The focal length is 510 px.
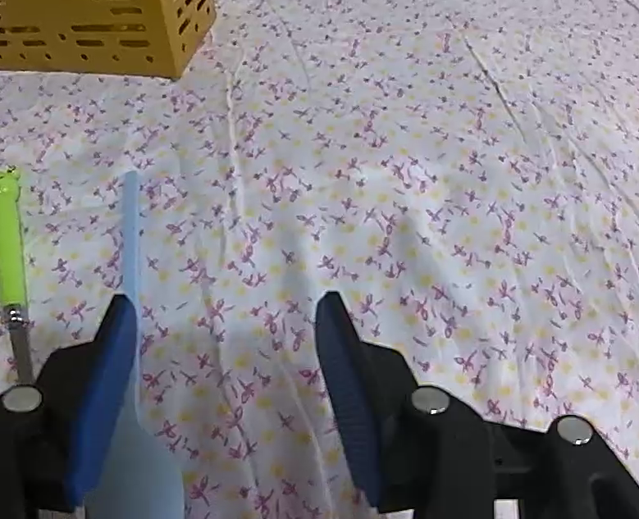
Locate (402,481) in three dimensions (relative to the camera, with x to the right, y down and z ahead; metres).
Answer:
(0.014, 0.036, 0.075)

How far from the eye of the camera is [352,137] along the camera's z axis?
233 mm

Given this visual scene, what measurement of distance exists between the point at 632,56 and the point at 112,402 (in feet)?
1.16

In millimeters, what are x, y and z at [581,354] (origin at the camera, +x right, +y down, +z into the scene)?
(101, 40, 173)

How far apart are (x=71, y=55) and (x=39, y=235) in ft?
0.43

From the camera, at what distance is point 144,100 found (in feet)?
0.83

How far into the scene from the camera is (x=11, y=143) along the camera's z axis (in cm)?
23.4

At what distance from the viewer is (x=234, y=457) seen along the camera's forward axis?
0.16m

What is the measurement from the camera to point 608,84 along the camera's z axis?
0.850 feet

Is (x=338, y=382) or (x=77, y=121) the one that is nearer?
(x=338, y=382)

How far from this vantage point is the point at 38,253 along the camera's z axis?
0.20m

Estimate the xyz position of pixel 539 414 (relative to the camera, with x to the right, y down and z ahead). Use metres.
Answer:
(0.079, 0.057, 0.162)

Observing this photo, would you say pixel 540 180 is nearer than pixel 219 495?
No

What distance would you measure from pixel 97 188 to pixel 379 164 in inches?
5.14

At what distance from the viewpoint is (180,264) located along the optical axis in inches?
7.71

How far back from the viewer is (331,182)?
21.9cm

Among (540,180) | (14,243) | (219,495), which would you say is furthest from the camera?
(540,180)

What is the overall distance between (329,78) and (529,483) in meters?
0.23

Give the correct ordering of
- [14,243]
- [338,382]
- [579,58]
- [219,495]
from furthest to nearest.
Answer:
1. [579,58]
2. [14,243]
3. [219,495]
4. [338,382]

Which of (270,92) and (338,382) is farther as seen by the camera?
(270,92)

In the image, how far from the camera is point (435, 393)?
0.09 meters

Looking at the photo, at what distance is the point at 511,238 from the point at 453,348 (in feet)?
0.19

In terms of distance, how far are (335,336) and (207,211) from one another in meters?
0.12
